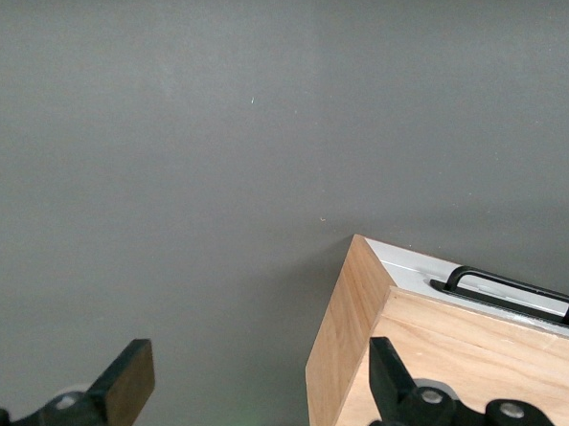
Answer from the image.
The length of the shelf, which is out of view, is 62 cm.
(1) Depth estimate for the spot at x=176, y=320, please. I need it in inches. Return JSON.
Solution: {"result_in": 24.5}
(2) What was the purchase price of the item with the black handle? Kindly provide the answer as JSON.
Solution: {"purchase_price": null, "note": "The price cannot be determined from the photograph."}
(3) Find the depth of the cabinet at x=360, y=324. I need it in inches. Return JSON.
Solution: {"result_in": 17.3}
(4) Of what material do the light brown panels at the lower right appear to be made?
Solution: Wood
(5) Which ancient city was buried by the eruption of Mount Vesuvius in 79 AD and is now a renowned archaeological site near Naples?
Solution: The city was Pompeii.
(6) Of the spot at x=240, y=299 and the spot at x=519, y=382, which lies nearer to the camera? Return JSON.
Solution: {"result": "spot at x=519, y=382"}
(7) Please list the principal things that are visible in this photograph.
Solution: Wooden box-like object, black handle, gripper fingers, grey surface
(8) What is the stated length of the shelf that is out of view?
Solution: 62 cm
(9) What distance separates the handle at x=517, y=293 from the camera? I need it in inches. Return JSON.
Solution: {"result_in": 18.4}
